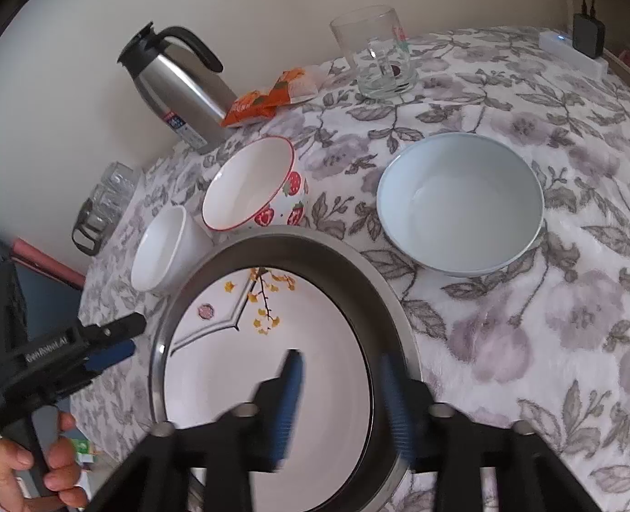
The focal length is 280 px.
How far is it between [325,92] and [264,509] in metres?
0.486

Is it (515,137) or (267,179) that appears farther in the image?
(267,179)

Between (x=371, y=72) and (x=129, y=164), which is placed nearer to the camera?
(x=371, y=72)

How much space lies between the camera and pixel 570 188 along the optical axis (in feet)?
0.536

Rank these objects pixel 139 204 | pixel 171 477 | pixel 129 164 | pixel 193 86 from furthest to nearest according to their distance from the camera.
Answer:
pixel 129 164 → pixel 139 204 → pixel 193 86 → pixel 171 477

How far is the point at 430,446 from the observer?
5.9cm

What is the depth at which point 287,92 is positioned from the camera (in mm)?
372

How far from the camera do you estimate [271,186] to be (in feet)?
1.081

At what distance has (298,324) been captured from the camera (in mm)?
193

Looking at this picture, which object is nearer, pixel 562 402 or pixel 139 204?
pixel 562 402

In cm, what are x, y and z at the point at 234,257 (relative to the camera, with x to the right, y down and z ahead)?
(-6.5, 0.0, 22.2)

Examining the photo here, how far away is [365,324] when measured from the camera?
15.3 centimetres

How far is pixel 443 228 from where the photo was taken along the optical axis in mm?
193

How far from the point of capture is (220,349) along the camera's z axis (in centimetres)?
22.0

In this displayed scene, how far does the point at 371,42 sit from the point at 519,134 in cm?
18.4

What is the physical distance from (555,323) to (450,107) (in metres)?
0.243

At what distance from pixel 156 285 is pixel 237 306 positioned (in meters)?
0.120

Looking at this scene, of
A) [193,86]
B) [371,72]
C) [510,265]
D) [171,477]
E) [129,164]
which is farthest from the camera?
[129,164]

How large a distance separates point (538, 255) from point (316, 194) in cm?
21.8

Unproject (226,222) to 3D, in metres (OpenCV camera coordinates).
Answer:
(-0.097, -0.038, 0.296)

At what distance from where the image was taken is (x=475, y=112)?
0.236 metres

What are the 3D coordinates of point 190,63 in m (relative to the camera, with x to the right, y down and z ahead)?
(-0.212, -0.323, 0.351)

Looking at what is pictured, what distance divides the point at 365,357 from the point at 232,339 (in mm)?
123
